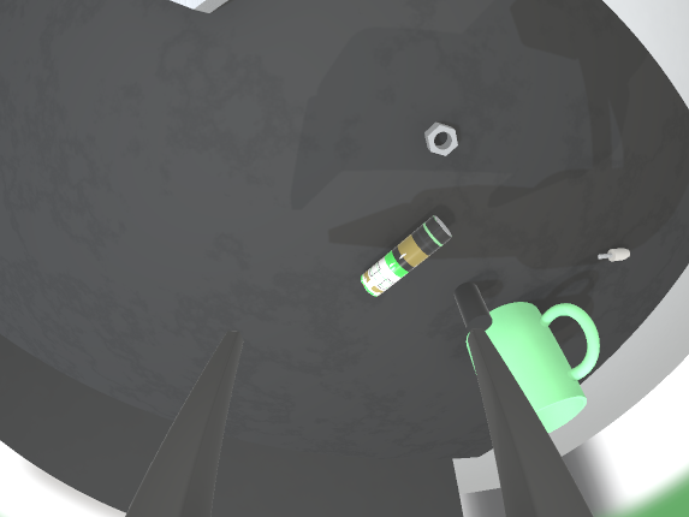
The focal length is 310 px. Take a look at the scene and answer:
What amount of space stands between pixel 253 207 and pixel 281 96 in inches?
2.80

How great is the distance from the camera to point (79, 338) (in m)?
0.287

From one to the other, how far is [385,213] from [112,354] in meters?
0.358

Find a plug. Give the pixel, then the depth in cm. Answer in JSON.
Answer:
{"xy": [616, 254], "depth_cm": 20.0}

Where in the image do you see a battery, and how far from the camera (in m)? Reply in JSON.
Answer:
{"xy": [405, 256], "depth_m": 0.192}

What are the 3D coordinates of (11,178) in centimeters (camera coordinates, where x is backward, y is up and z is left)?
(-16.4, 6.9, 30.8)

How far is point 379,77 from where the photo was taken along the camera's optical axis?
5.69 inches

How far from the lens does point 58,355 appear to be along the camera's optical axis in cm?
32.2

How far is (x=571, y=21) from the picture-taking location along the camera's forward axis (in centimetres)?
11.1

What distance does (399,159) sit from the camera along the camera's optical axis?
0.564 ft

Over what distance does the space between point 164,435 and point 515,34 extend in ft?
2.305

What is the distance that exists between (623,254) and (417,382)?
0.242 metres

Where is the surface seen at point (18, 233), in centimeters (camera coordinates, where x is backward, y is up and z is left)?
(-19.8, 2.1, 33.9)

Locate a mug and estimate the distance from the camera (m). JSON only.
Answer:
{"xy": [542, 358], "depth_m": 0.190}

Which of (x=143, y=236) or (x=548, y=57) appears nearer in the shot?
(x=548, y=57)

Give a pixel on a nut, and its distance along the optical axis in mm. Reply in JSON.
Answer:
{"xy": [446, 144], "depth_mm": 162}

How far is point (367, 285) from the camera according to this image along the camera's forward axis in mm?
206

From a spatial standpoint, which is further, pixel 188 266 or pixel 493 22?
pixel 188 266

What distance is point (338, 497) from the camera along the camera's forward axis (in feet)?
1.541

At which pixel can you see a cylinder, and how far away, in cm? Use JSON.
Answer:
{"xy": [473, 307], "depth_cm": 20.6}

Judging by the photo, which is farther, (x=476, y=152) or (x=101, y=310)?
(x=101, y=310)

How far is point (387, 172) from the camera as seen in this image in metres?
0.177
